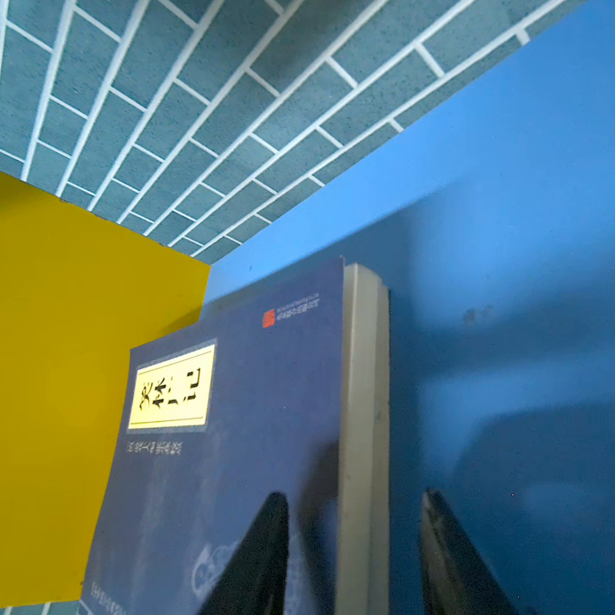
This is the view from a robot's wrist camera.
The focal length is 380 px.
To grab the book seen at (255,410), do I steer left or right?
left
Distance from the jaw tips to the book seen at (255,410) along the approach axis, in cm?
4.2
